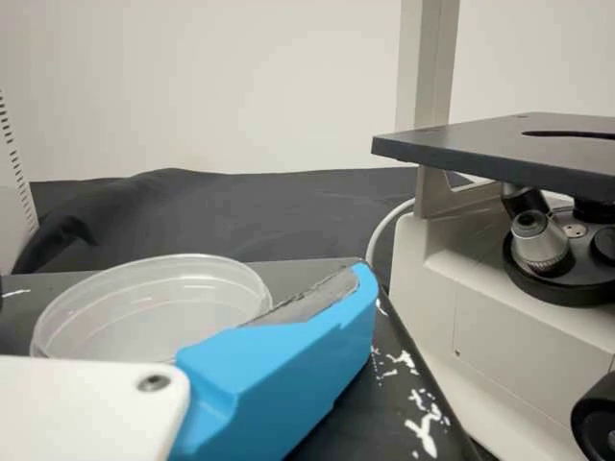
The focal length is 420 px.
(1) what's the real distance the spot at (572,226) to the spot at (394,333)
1: 31.1 cm
2: 15.5 cm
Solution: 2: 15.5 cm
(2) Tell me: the spot at (388,357) or the spot at (582,317), which is nearer the camera?
1: the spot at (582,317)
2: the spot at (388,357)
Solution: 2: the spot at (388,357)
(3) Between the spot at (394,333) and the spot at (240,150), which is nearer the lens?
1: the spot at (394,333)
2: the spot at (240,150)
Solution: 1: the spot at (394,333)
(4) Of the spot at (535,181) and the spot at (515,389), which lies nearer to the camera?
1: the spot at (515,389)
2: the spot at (535,181)
Solution: 2: the spot at (535,181)
(5) From the spot at (388,357), how far is the spot at (582,317)?
1: 13.8 cm
2: 29.7 cm
3: 20.3 cm
4: 9.4 cm
Solution: 1: 13.8 cm
(6) How far does the spot at (515,389) sit from the spot at (535,181)?
1: 24.9 cm
2: 15.2 cm
Solution: 2: 15.2 cm
(7) Estimate how far from the lens the spot at (572,226) is.
1: 26.8 cm
2: 15.6 cm
Solution: 1: 26.8 cm
